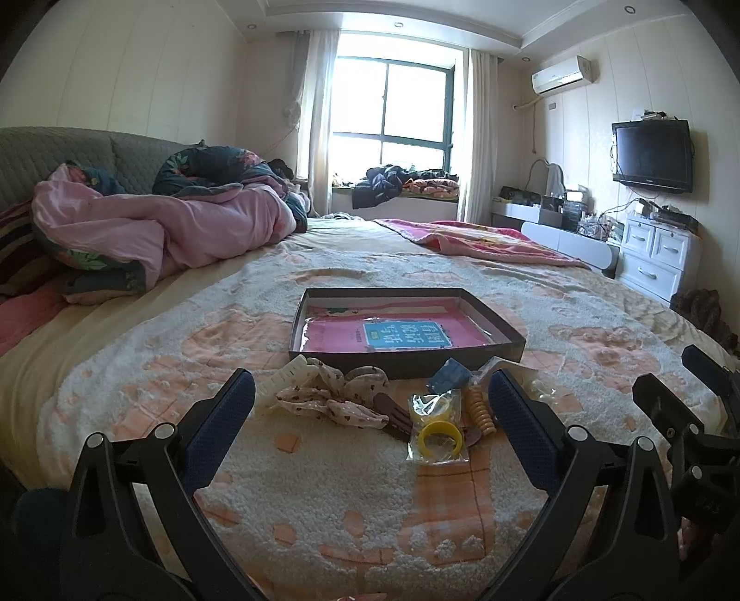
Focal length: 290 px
What's the depth of the spotted fabric scrunchie at [333, 397] in this frame? -> 10.0 in
How far is it from the fluffy cream-and-peach blanket at [351, 522] over to the rumpled pink duvet at [162, 227]? -> 30.2 in
What distance is the pink booklet at [397, 333] from the camera at? -> 16.6 in
Looking at this photo, what's the depth of the fluffy cream-and-peach blanket at [351, 522]? -> 6.0 in
Find which of the surface at [508, 214] and the rumpled pink duvet at [162, 227] lies farther from the camera. -> the surface at [508, 214]
